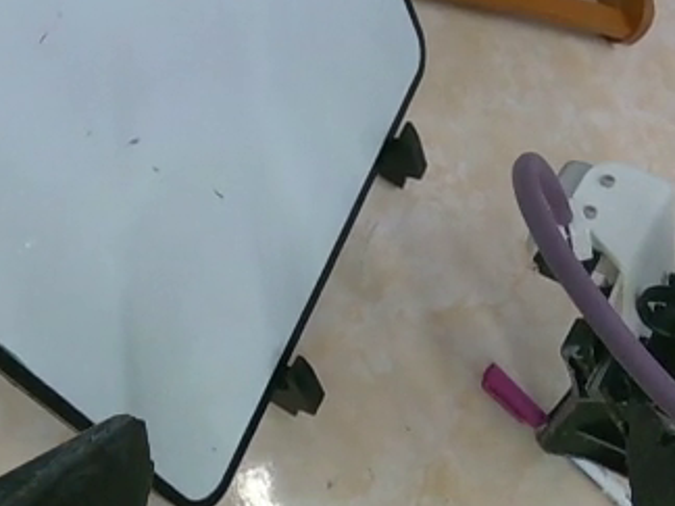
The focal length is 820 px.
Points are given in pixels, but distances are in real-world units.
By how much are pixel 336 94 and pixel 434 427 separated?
17.7cm

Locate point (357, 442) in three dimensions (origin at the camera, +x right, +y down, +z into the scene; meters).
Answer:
(0.010, 0.094, 0.399)

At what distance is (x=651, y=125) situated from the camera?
1.987ft

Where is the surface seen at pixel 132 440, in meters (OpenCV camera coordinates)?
(-0.035, 0.032, 0.138)

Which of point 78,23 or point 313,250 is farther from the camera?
point 313,250

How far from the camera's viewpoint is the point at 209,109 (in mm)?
326

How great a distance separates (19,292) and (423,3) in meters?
0.367

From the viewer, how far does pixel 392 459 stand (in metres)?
0.405

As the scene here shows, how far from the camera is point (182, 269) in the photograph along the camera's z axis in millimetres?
315

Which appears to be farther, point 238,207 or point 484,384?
point 484,384

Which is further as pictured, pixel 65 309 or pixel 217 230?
pixel 217 230

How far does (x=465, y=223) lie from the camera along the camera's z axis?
48.5cm

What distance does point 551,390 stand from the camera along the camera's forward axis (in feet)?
1.533

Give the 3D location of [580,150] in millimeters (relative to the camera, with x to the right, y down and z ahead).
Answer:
(166, -69, 558)

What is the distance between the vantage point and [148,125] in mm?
299

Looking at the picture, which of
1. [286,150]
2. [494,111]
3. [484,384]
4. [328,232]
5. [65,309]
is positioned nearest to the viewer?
[65,309]

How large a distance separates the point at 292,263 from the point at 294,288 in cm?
1.2

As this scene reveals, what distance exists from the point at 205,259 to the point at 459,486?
189mm

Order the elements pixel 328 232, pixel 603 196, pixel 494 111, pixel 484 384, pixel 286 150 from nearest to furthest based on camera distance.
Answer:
1. pixel 603 196
2. pixel 286 150
3. pixel 328 232
4. pixel 484 384
5. pixel 494 111

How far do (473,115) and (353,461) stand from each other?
0.242 m

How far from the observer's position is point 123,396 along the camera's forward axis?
0.291 meters

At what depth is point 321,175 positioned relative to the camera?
15.49 inches

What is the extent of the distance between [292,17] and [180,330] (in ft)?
0.491
